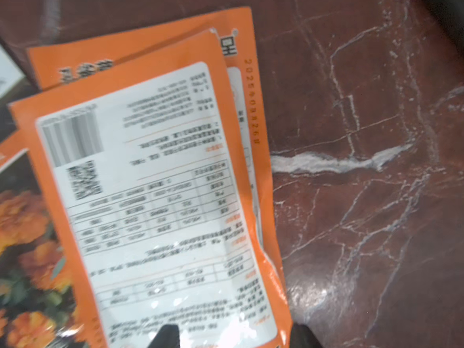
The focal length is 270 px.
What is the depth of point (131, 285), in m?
0.147
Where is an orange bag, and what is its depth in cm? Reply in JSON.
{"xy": [132, 135], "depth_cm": 13.9}
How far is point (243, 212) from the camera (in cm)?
14.2
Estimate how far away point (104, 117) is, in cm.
13.8
